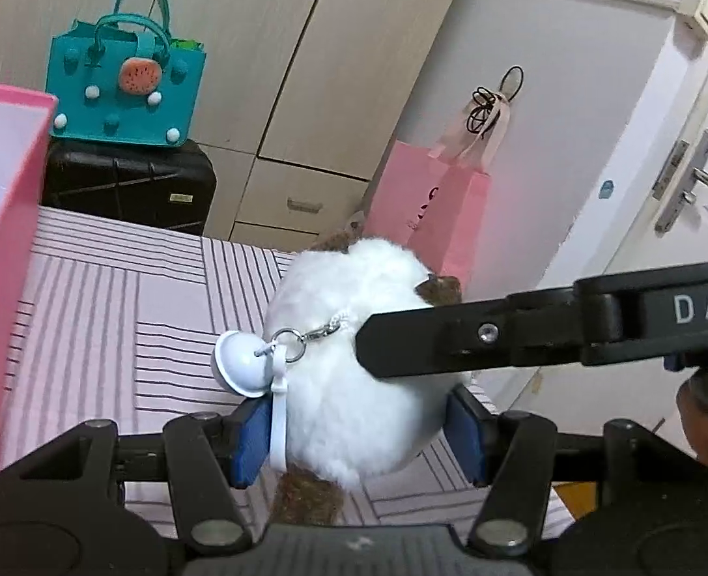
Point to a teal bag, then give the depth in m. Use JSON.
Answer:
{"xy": [129, 92], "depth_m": 0.753}

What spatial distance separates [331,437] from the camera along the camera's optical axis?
139mm

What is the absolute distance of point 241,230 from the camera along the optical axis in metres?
1.279

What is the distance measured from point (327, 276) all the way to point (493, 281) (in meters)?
0.812

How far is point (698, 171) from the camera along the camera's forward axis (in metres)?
0.722

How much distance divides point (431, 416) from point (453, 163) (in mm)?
930

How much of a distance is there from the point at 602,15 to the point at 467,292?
63.0 cm

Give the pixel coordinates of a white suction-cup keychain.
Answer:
(241,363)

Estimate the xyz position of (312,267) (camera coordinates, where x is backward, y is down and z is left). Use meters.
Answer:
(-0.165, -0.007, 0.014)

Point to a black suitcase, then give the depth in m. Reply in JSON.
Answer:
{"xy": [129, 189], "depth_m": 0.841}

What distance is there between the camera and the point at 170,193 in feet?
2.916

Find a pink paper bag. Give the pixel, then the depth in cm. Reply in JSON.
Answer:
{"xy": [441, 216], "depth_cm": 97.0}

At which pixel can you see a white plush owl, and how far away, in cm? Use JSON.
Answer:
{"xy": [355, 421], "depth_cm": 13.9}

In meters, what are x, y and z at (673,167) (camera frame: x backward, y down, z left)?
(-0.742, -0.220, -0.592)

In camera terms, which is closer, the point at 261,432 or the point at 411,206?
the point at 261,432

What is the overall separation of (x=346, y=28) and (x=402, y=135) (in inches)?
13.64

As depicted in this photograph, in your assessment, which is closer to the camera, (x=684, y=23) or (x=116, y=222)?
(x=116, y=222)

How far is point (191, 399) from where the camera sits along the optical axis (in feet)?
0.883

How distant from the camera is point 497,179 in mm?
947

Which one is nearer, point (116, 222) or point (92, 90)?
point (116, 222)

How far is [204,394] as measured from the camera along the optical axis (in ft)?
0.913

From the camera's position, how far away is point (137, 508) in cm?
19.5
